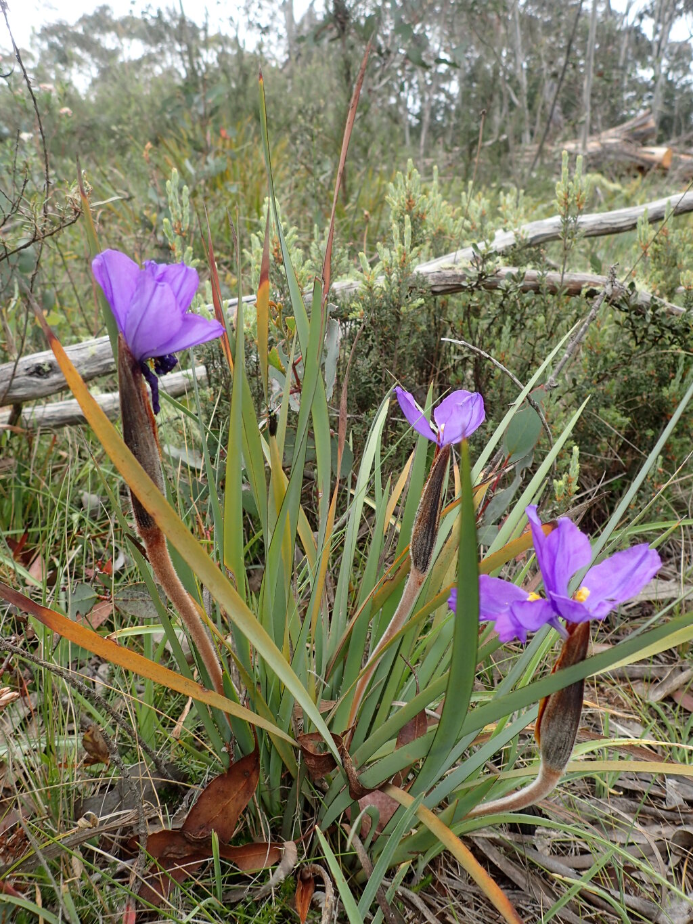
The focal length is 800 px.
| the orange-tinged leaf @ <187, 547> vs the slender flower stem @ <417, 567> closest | The orange-tinged leaf. |
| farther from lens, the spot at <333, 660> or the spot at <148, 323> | The spot at <333, 660>. |
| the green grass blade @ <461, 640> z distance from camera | 32.6 cm. |
